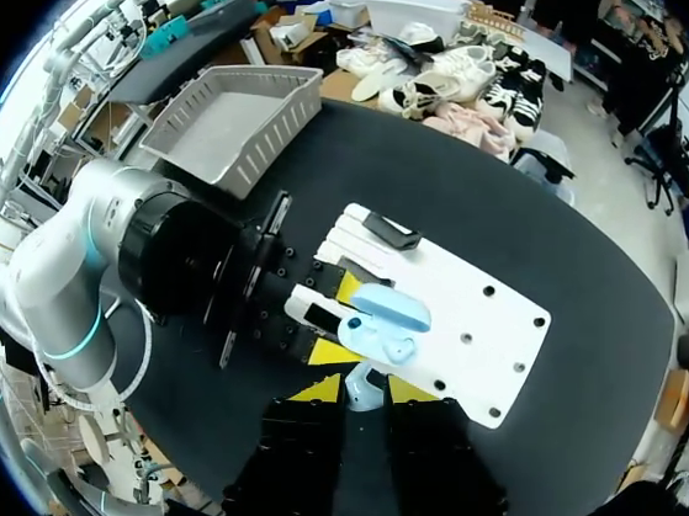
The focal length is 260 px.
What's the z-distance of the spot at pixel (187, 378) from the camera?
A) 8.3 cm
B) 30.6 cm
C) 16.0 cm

B)

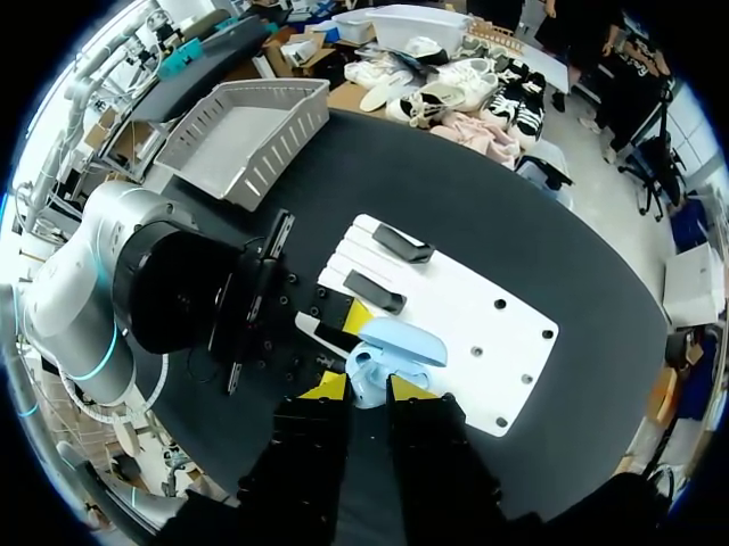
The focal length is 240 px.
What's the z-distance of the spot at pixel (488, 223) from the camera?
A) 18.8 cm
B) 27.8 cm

B)

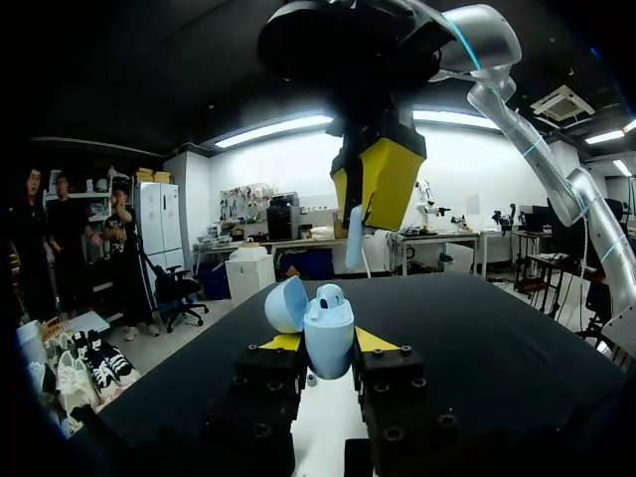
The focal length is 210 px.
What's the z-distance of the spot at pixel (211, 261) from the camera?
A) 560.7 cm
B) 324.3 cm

B)

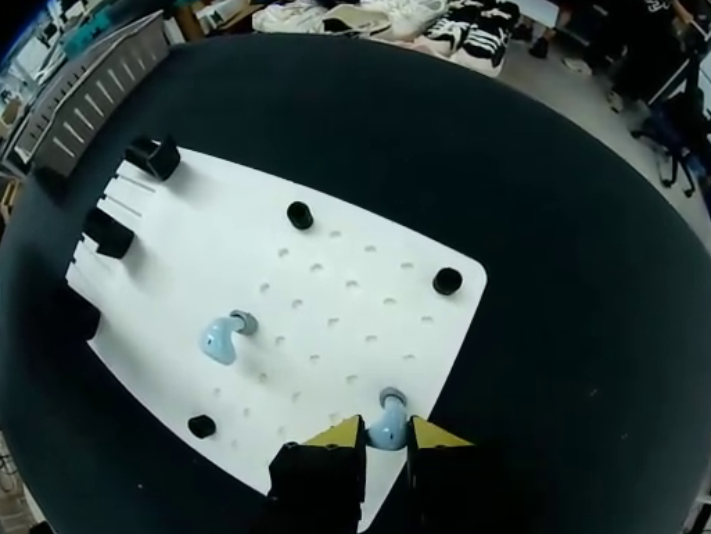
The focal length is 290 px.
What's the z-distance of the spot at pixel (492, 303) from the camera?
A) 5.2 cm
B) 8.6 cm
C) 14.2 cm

C)

